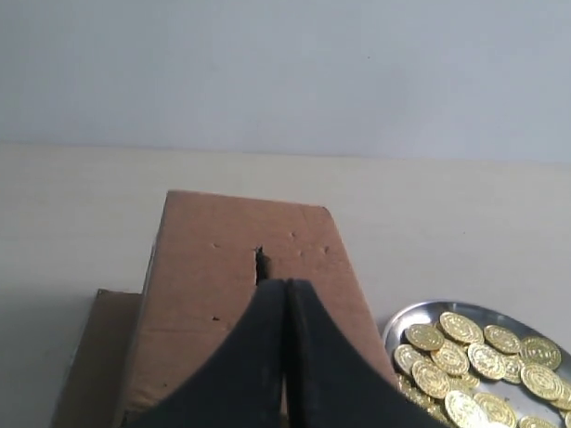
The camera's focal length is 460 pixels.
Say how far the spot at pixel (158, 85) is from the brown box at (213, 266).
Answer:
approx. 39.5 cm
At what distance from the camera does the spot at pixel (158, 85) appear?
Answer:
approx. 60.2 cm
Distance between the plate at (406, 314) and the spot at pixel (177, 126) please
Answer:
approx. 40.2 cm
Which has the larger depth value, the pale table at (64, 201) or the brown box at (213, 266)?
Answer:
the pale table
If you measured straight from the spot at pixel (160, 186) to the pale table at (64, 201) with a ruler, what would you get?
Answer:
approx. 11.0 cm
Along the viewing direction, how far away is the plate at (406, 314)?
Answer:
approx. 42.6 cm
Report the depth value at the spot at pixel (177, 126).
Answer:
approx. 64.2 cm
distance the spot at pixel (445, 202) and the spot at pixel (504, 288)
Answer:
approx. 18.8 cm
